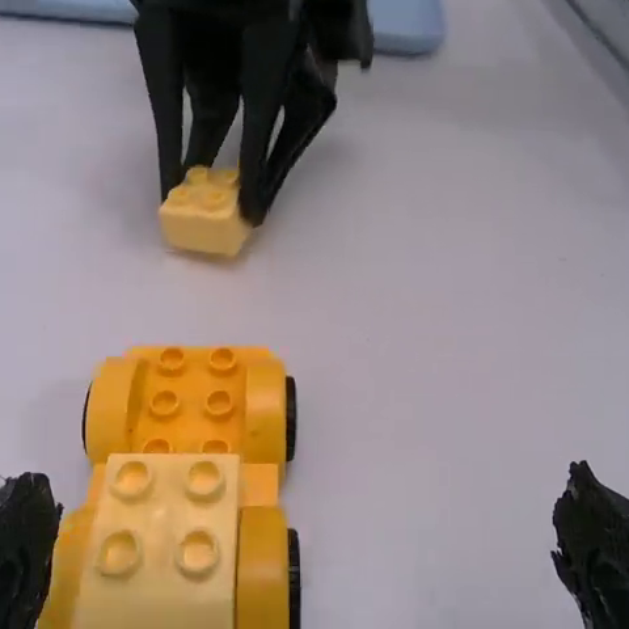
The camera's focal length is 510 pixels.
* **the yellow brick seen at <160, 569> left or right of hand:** left
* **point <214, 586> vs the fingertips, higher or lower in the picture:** lower
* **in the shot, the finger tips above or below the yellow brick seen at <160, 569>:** above
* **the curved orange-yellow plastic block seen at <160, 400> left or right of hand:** left
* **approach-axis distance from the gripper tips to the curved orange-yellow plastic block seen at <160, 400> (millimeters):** 56
